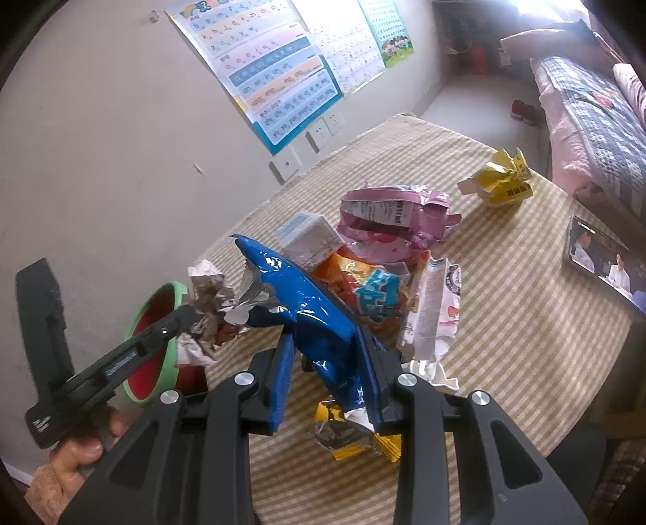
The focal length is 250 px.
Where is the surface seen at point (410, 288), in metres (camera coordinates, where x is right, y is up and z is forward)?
(0.072, -0.021, 0.194)

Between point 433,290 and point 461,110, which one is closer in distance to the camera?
point 433,290

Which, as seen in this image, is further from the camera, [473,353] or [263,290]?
[473,353]

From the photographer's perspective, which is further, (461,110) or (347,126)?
(461,110)

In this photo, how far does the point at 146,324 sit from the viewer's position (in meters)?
0.429

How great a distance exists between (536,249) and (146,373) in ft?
2.245

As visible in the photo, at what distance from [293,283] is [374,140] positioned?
394mm

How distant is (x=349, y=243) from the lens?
260mm

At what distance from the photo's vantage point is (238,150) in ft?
1.984

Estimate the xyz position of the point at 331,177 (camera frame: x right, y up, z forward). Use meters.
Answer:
(0.014, 0.144, 0.403)

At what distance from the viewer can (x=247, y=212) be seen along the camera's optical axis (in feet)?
2.302

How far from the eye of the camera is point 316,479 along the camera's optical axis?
0.168m

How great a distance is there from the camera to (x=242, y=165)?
632mm

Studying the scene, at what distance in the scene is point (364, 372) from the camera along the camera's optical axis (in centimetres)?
8.7

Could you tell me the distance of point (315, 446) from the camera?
190 mm

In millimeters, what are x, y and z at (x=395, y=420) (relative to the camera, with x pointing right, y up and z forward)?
(22, -47, 61)

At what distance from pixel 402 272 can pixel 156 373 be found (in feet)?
1.738

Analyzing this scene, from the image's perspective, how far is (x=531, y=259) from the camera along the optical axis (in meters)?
0.196

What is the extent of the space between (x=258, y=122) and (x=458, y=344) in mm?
706

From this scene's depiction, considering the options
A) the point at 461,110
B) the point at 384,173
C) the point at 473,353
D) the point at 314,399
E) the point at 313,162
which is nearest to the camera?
the point at 473,353

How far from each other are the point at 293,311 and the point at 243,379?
1.81 inches

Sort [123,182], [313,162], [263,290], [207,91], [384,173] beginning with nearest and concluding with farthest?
[263,290] < [384,173] < [123,182] < [207,91] < [313,162]

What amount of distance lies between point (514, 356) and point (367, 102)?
3.479 feet
